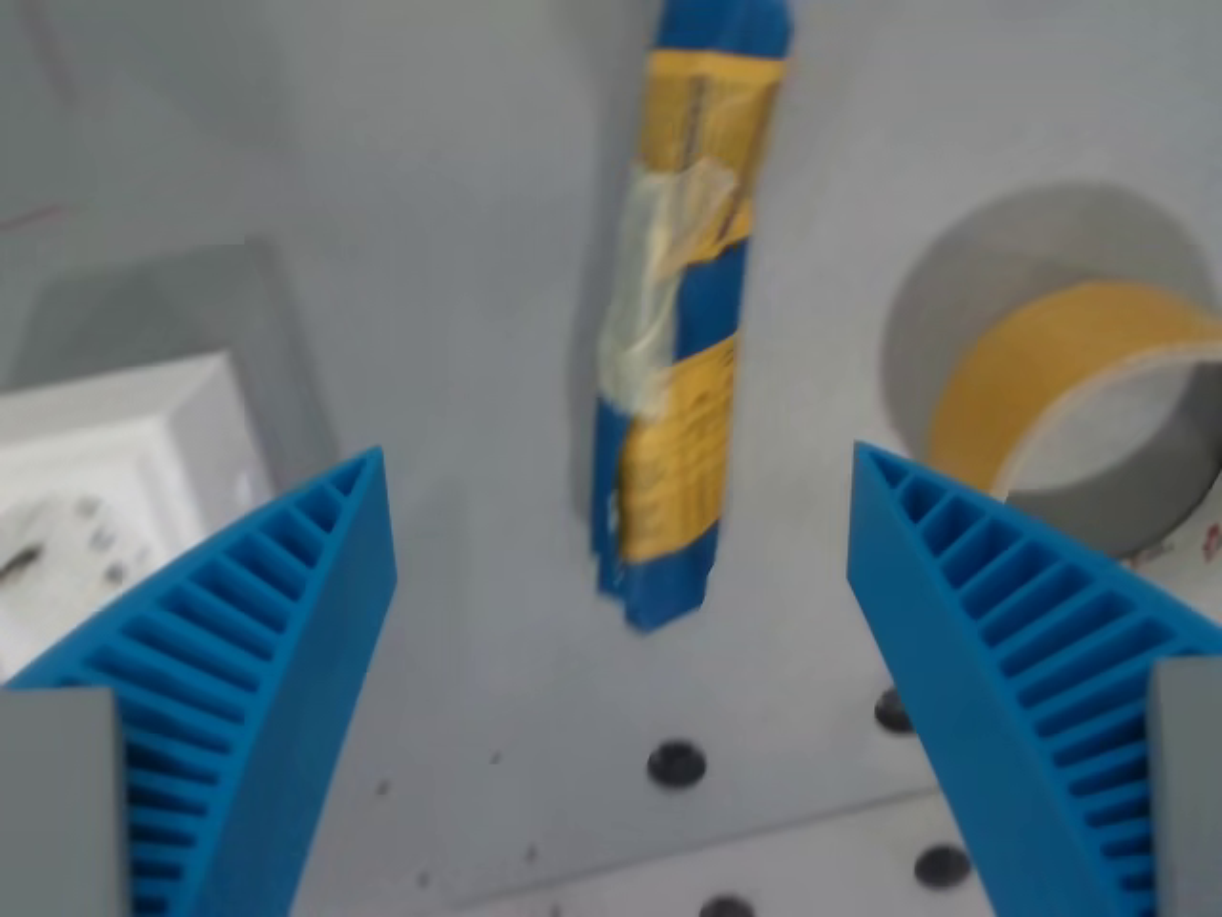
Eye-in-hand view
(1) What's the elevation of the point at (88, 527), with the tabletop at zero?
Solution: About 3 centimetres.
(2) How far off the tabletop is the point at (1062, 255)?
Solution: About 0 centimetres.
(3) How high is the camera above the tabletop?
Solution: About 29 centimetres.
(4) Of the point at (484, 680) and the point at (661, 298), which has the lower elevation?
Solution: The point at (484, 680).
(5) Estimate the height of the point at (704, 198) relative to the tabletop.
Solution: About 3 centimetres.
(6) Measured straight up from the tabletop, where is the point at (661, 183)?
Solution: About 3 centimetres.
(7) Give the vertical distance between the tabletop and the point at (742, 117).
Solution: About 3 centimetres.
